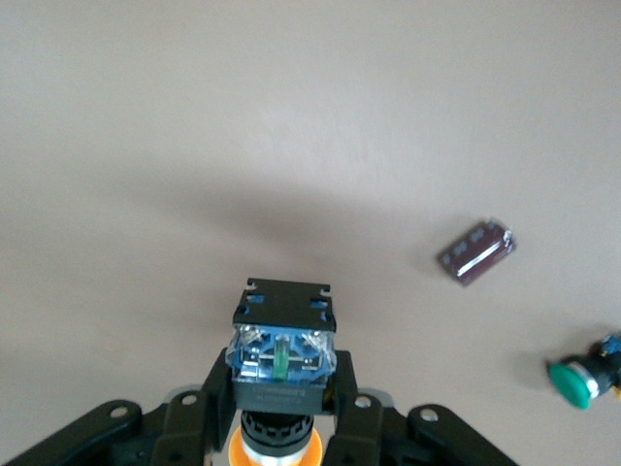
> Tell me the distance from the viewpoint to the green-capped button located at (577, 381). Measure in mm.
304 millimetres
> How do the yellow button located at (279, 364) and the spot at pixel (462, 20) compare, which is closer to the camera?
the yellow button located at (279, 364)
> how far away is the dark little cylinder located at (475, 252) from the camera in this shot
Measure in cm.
29 centimetres
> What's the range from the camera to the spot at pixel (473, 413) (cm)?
34 centimetres
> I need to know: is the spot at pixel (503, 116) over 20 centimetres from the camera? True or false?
true
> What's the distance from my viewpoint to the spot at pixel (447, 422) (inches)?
4 inches
